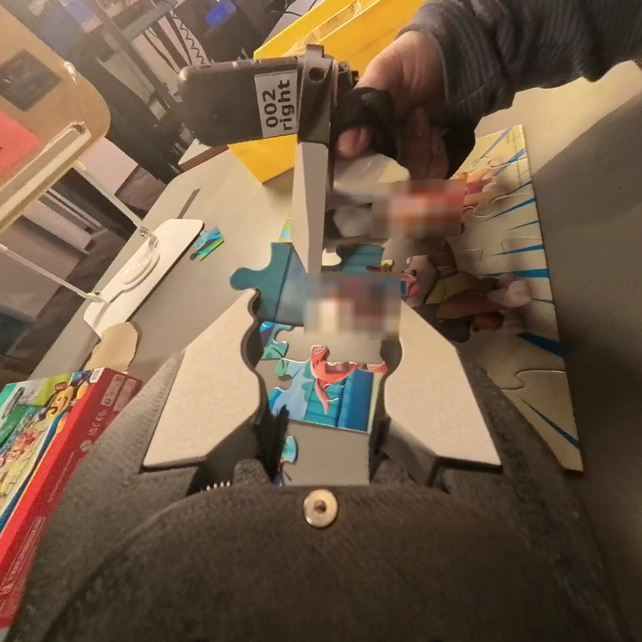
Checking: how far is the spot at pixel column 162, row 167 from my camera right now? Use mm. Its depth is about 2397 mm.
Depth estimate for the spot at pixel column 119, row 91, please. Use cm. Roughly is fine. Roughly 199 cm from the viewpoint.
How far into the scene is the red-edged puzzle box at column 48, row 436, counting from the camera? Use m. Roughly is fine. Close to 0.25 m.
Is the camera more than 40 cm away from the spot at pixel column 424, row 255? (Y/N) N.
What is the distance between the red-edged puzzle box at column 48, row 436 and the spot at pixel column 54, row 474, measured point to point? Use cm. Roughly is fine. Looks like 4 cm.
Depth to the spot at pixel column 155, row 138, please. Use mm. The depth is 2329 mm.
